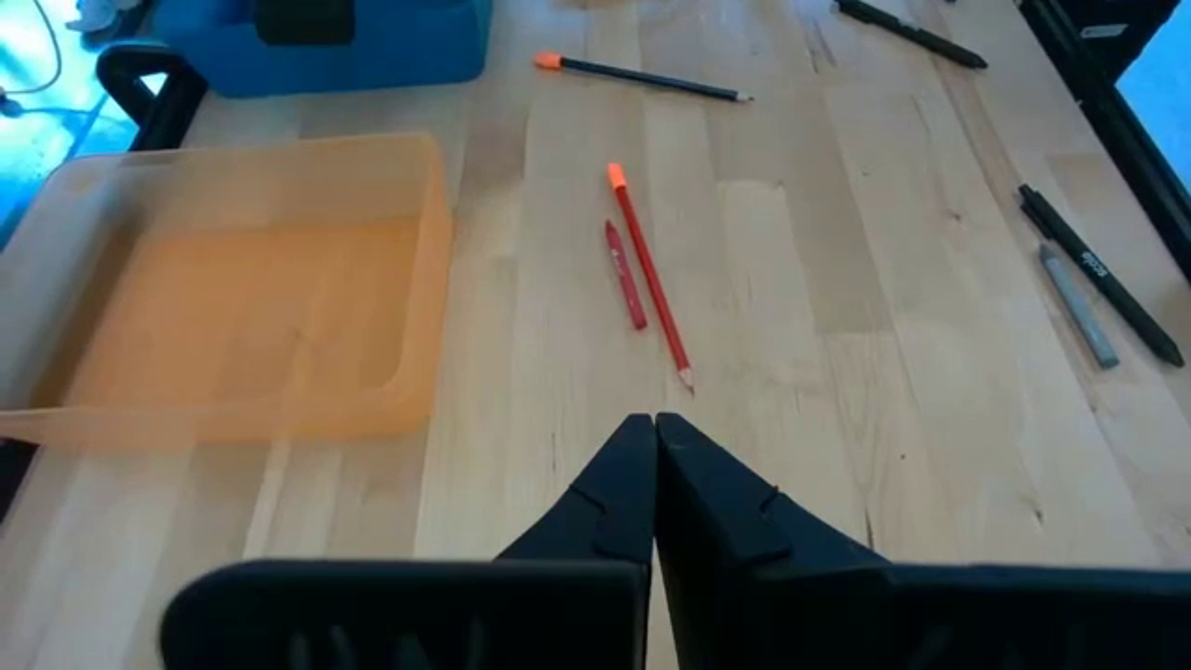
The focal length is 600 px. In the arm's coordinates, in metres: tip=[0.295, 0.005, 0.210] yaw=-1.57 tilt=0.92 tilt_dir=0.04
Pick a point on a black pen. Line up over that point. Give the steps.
Black pen: pixel (1056, 231)
Going straight down, the gripper lands at: (648, 625)
Error right in the image ≈ 0.276 m
Error up in the image ≈ 0.231 m
Image right, in the arm's axes = (cos(yaw), sin(yaw)) = (cos(-1.57), sin(-1.57)) = (0.001, -1.000)
Image up, in the arm's axes = (-sin(yaw), cos(yaw)) = (1.000, 0.001)
Move = error right · image right + error up · image up = 0.276 · (0.001, -1.000) + 0.231 · (1.000, 0.001) = (0.231, -0.276) m
New position = tip + move = (0.295, 0.005) + (0.231, -0.276) = (0.526, -0.271) m
Length of the move = √(0.231² + (-0.276)²) = 0.360 m
Lined up to begin with (within 0.02 m)? 0.360 ≥ 0.02, so no
